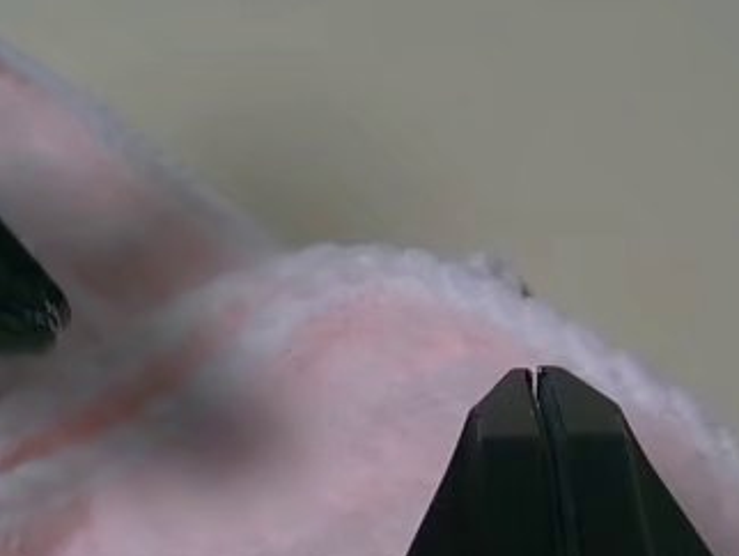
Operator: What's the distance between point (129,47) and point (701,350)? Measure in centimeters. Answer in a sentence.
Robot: Point (129,47) and point (701,350) are 20 centimeters apart.
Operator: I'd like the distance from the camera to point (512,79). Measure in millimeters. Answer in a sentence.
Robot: In this image, the depth of point (512,79) is roughly 254 millimeters.
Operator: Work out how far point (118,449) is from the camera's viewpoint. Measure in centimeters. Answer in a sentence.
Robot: The estimated depth of point (118,449) from the camera is 20 centimeters.
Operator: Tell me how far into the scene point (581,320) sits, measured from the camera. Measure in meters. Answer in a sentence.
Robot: Point (581,320) sits 0.21 meters from the camera.
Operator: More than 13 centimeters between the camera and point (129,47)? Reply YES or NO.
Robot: YES
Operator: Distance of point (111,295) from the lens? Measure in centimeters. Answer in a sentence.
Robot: Looking through the camera, point (111,295) is about 22 centimeters away.
